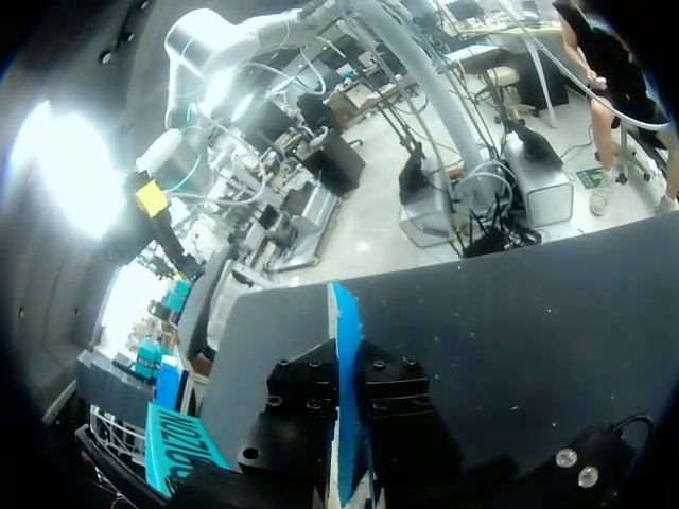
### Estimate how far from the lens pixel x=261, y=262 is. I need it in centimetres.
It's roughly 279.6 centimetres from the lens.

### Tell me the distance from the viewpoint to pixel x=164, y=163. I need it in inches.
Maybe 11.3 inches.

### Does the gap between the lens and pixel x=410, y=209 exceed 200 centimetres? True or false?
False

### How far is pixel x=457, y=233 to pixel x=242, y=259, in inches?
Straight line: 121.0 inches.

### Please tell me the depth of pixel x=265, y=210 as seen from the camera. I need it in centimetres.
Roughly 226.7 centimetres.

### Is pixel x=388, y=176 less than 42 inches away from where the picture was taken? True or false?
False

